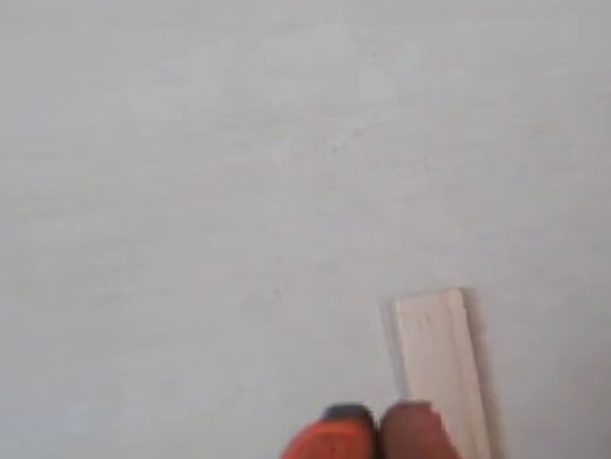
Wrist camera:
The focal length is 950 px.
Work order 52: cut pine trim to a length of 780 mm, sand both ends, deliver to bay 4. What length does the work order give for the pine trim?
780 mm

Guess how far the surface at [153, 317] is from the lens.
Roughly 23.5 cm.

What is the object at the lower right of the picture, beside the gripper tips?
It is a flat, pale strip that looks like a piece of wood.

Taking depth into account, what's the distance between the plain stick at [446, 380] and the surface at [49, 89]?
Roughly 12.4 cm.

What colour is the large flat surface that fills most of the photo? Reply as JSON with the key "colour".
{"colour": "light grey"}

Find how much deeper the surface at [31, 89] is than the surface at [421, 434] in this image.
Roughly 13.5 cm.

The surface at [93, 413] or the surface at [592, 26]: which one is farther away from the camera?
The surface at [592, 26].

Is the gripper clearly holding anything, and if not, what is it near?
It isn't clearly holding anything, but its tips are right next to a pale flat stick.

